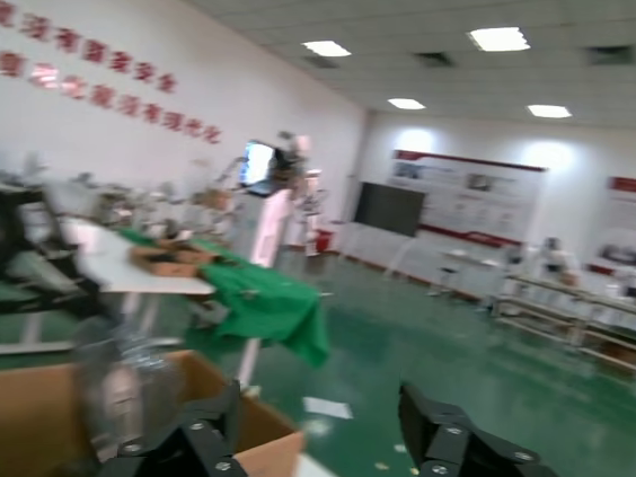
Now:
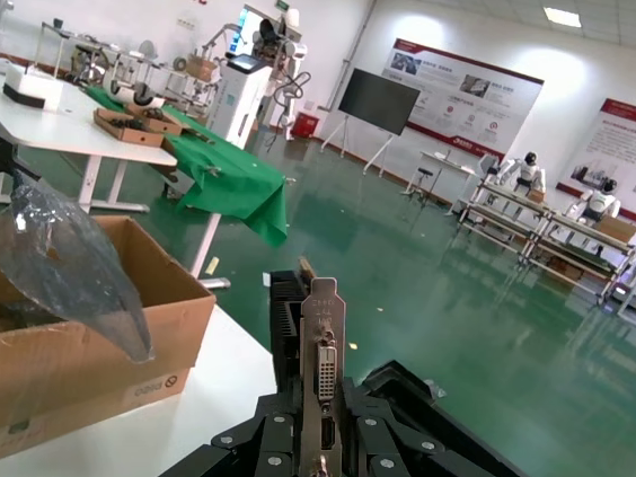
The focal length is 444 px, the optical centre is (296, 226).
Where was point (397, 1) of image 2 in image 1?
[391, 118]
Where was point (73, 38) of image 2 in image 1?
[99, 188]
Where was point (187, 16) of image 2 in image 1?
[200, 155]
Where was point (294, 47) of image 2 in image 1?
[306, 169]
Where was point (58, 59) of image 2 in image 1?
[83, 208]
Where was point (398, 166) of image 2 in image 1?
[419, 268]
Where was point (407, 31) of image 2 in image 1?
[405, 142]
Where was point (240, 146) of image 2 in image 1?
[266, 267]
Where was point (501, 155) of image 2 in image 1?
[519, 243]
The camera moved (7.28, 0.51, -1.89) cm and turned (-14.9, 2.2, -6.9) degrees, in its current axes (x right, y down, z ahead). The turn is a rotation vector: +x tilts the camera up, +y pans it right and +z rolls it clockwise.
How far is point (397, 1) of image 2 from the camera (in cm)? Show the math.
Same point in image 1: (391, 118)
Lens distortion: small
Without the rotation = (391, 118) rotated by (14.9, -2.2, 6.9) degrees = (403, -1)
Disparity in x = 403 - 397 = 6 px, too small to triangulate
Depth ≈ 734.9 cm
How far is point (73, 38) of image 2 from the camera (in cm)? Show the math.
Same point in image 1: (99, 188)
Lens distortion: small
Without the rotation = (99, 188) rotated by (14.9, -2.2, 6.9) degrees = (78, 37)
Disparity in x = 78 - 73 = 5 px, too small to triangulate
Depth ≈ 528.2 cm
